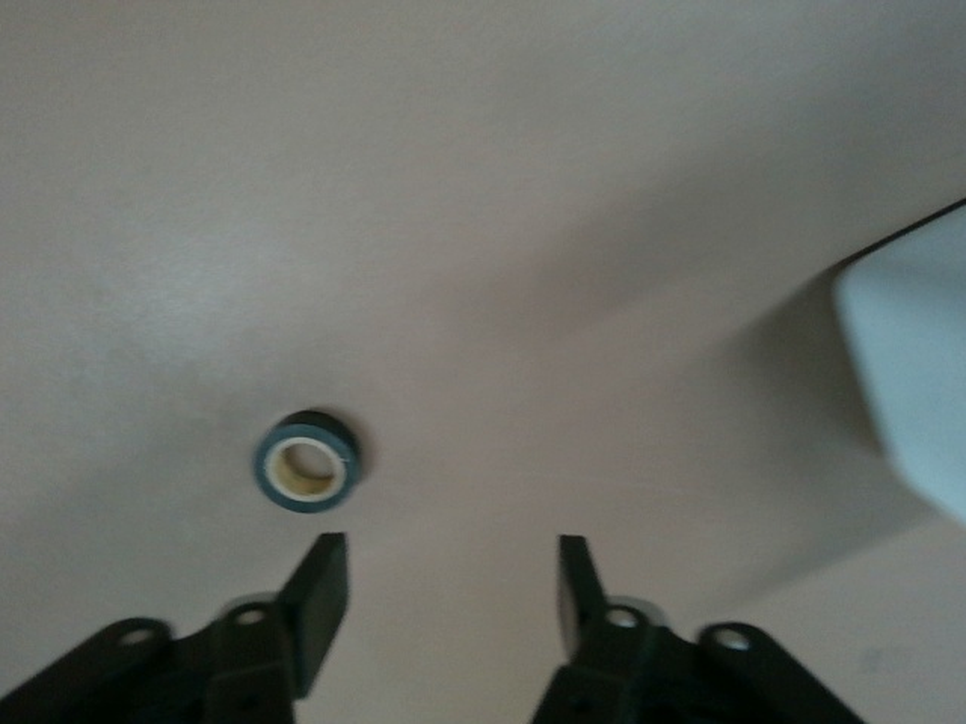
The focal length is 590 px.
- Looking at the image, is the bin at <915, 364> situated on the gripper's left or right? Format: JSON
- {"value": "right"}
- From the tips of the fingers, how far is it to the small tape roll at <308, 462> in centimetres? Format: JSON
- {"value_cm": 17.6}
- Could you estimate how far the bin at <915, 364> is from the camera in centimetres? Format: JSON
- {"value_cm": 25.7}
